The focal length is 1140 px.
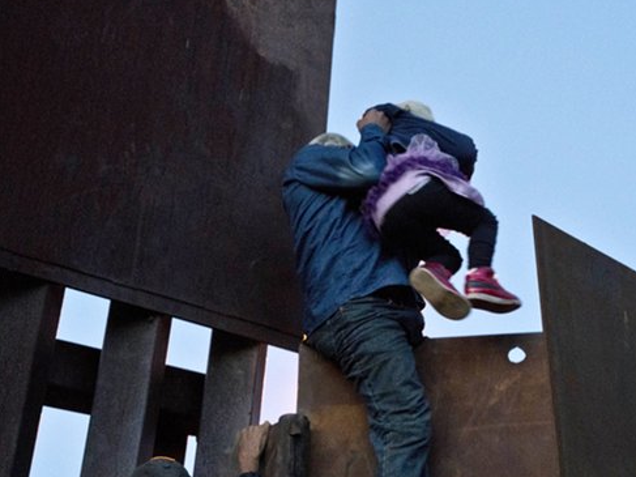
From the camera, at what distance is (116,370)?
165 inches

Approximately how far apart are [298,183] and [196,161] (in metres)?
0.51

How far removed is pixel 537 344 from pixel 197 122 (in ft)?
5.65

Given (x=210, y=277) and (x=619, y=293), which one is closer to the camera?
(x=619, y=293)

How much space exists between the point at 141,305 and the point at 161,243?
10.8 inches

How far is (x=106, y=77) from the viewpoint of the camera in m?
4.55

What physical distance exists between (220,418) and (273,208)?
0.92 m

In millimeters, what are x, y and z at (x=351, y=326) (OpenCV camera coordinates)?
(114, 292, 3792)

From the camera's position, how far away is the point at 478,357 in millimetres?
3857

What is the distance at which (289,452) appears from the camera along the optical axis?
3.79 m

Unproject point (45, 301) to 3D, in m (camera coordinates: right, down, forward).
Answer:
(-0.95, 0.22, 4.04)

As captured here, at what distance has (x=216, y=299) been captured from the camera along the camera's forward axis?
4.39 meters

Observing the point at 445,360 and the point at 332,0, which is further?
the point at 332,0

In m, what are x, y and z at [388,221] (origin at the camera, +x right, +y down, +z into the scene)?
(0.24, -0.06, 3.87)

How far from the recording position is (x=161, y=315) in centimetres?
427

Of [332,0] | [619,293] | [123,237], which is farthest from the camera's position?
[332,0]

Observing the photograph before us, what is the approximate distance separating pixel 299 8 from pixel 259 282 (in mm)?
1494

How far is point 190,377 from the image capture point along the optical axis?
442 cm

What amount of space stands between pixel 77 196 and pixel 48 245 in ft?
0.79

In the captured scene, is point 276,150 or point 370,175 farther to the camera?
point 276,150

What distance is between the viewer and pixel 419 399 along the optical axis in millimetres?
3669

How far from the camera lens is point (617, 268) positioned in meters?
3.67

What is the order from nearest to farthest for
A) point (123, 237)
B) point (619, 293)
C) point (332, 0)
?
point (619, 293) < point (123, 237) < point (332, 0)
